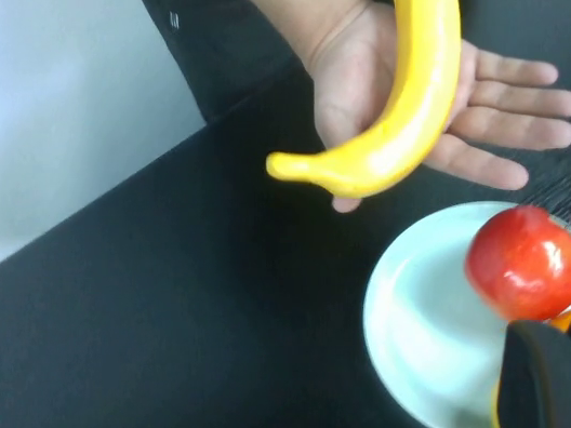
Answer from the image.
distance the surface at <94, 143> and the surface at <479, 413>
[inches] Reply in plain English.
Just about 17.1 in.
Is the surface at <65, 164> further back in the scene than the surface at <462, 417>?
yes
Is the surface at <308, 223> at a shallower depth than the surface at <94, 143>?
yes
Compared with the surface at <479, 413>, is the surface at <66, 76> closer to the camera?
no
